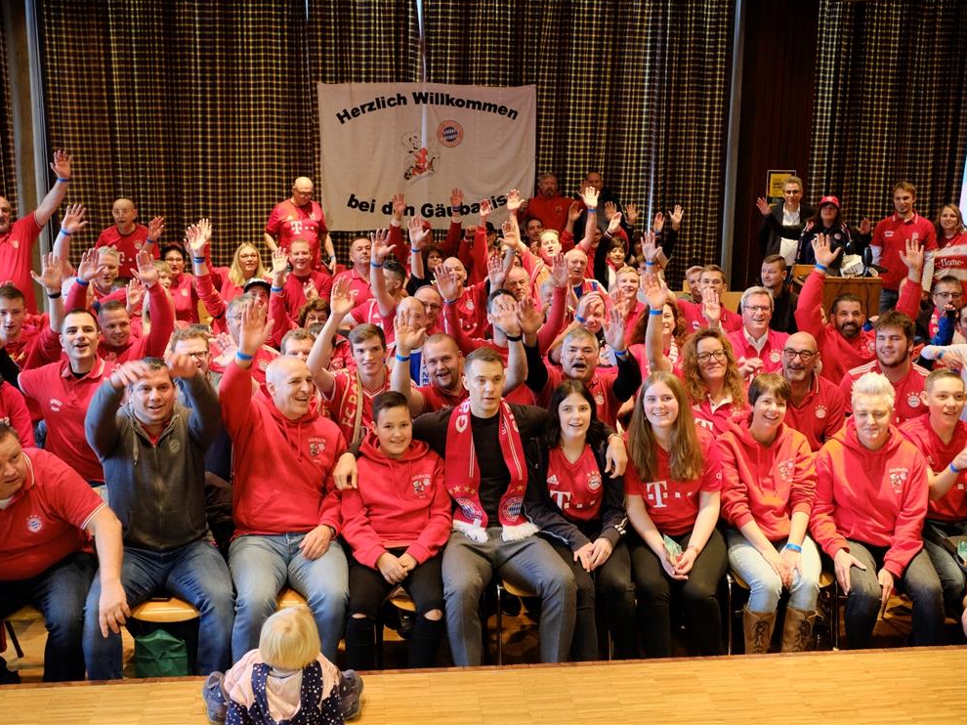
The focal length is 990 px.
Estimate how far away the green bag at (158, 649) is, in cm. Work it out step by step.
Endpoints: (134, 650), (189, 650)
True span ≈ 18.8 cm
Apparent span = 189 - 134 = 55 px
Depth = focal length · true span / apparent span = 990 · 18.8 / 55 = 338.4 cm
